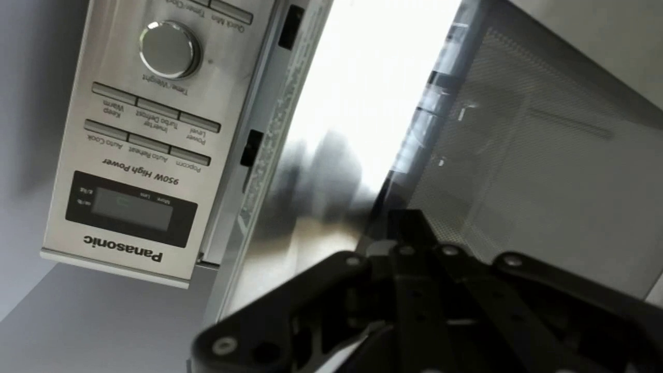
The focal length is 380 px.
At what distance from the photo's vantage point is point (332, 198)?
155 millimetres

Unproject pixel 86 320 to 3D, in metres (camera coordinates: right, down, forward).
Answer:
(-0.221, 0.119, 0.338)

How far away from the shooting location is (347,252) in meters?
0.121

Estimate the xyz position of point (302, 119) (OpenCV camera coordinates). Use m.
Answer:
(-0.011, -0.025, 0.138)

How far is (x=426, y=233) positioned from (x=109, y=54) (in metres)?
0.180

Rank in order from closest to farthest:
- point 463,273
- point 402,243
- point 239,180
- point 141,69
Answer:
point 463,273
point 402,243
point 141,69
point 239,180

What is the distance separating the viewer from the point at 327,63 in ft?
0.434

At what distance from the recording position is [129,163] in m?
0.211

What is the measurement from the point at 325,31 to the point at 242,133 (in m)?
0.121

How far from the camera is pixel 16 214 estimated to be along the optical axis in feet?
0.892

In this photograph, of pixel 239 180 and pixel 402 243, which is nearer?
pixel 402 243

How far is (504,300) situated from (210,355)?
0.228 feet

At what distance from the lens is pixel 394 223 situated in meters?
0.152

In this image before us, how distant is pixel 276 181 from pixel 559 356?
0.103m

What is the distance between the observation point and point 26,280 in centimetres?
32.5

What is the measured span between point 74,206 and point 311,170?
0.154 meters

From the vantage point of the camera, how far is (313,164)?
0.481 ft

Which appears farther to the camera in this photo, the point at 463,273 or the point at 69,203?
the point at 69,203

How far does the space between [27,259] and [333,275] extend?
1.068 ft

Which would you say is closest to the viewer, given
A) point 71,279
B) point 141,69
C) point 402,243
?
point 402,243

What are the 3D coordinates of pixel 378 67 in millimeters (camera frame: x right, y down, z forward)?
(16, -44, 138)

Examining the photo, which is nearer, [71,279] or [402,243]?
[402,243]

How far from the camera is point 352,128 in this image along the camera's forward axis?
145 millimetres
